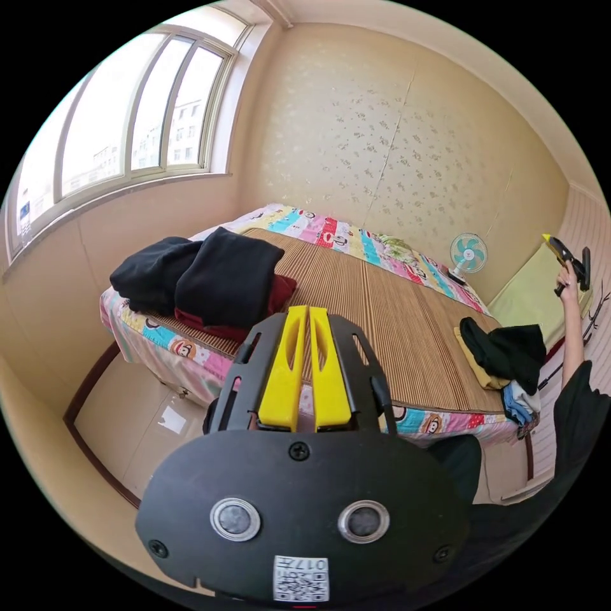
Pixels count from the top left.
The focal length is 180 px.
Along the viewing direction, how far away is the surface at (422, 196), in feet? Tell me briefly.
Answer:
Measured from the camera, the surface at (422, 196) is 4.4 feet away.
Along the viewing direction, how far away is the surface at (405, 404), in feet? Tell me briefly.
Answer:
Measured from the camera, the surface at (405, 404) is 1.4 feet away.
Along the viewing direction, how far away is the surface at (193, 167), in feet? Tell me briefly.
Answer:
Measured from the camera, the surface at (193, 167) is 3.6 feet away.
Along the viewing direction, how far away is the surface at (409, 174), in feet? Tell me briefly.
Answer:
Measured from the camera, the surface at (409, 174) is 4.1 feet away.
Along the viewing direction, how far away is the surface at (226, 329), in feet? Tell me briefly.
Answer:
Measured from the camera, the surface at (226, 329) is 1.4 feet away.
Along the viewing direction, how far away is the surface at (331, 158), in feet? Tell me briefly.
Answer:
Measured from the camera, the surface at (331, 158) is 4.4 feet away.
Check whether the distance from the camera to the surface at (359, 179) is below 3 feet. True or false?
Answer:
False.
